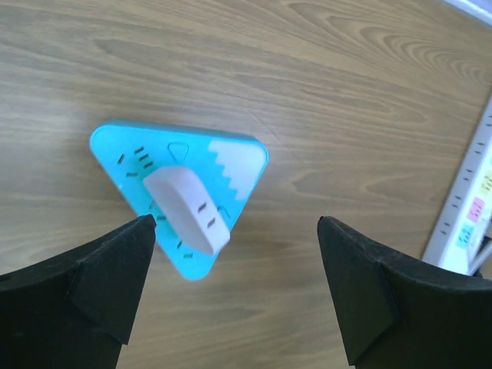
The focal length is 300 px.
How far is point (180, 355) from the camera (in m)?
0.31
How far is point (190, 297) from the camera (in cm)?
30.2
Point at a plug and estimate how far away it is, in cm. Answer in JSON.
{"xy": [177, 188], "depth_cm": 18.1}
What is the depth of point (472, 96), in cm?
42.5
